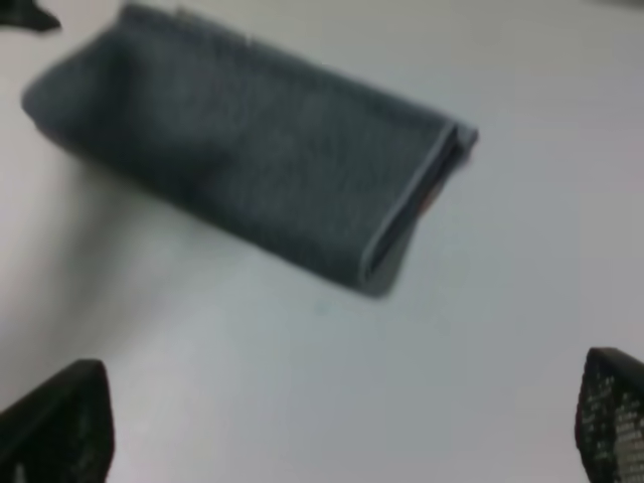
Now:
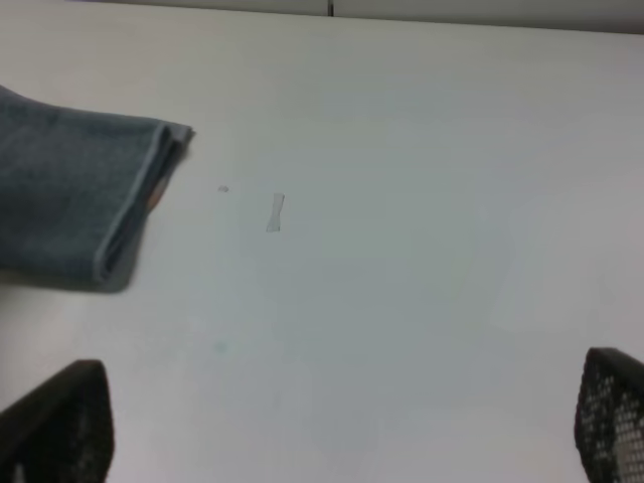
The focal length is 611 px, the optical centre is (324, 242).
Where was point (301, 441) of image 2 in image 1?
[387, 412]
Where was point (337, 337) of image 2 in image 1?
[442, 318]
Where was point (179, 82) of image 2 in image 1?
[328, 25]
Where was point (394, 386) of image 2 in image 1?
[493, 381]
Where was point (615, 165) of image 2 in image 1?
out of view
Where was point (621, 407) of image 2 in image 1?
on the gripper
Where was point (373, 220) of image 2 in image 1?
[503, 204]
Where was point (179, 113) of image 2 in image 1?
[323, 57]
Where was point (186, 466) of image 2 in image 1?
[272, 409]
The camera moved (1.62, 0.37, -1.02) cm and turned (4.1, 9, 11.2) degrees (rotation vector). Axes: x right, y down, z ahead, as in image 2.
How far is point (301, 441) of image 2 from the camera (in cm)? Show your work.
In image 1: (387, 412)
Lens distortion: small
Without the rotation = (387, 412) rotated by (-4.1, -9, -11.2) degrees = (328, 452)
Parallax in x = 328 − 301 = 27 px
Pixels from centre = 328 − 324 = 4 px
Depth = (focal length × move right − pixels from centre × move ahead) / parallax = (611 × 1.62 − 4 × (-1.02)) / 27 = (989.82 − (-4.08)) / 27 = 993.9 / 27 = 36.8 cm
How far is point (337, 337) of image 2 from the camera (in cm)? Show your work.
In image 1: (442, 318)
Lens distortion: small
Without the rotation = (442, 318) rotated by (-4.1, -9, -11.2) degrees = (362, 346)
Parallax in x = 362 − 337 = 25 px
Pixels from centre = 362 − 324 = 38 px
Depth = (focal length × move right − pixels from centre × move ahead) / parallax = (611 × 1.62 − 38 × (-1.02)) / 25 = (989.82 − (-38.76)) / 25 = 1028.58 / 25 = 41.1 cm
